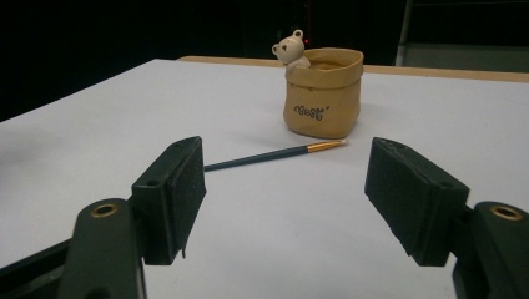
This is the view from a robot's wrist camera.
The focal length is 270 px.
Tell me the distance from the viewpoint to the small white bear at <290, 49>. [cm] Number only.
25.7

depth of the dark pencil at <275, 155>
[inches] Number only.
10.8

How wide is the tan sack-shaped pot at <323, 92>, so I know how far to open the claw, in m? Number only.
0.074

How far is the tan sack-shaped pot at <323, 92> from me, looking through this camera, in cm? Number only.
25.9

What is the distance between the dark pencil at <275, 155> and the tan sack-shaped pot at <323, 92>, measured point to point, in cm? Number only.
7.7

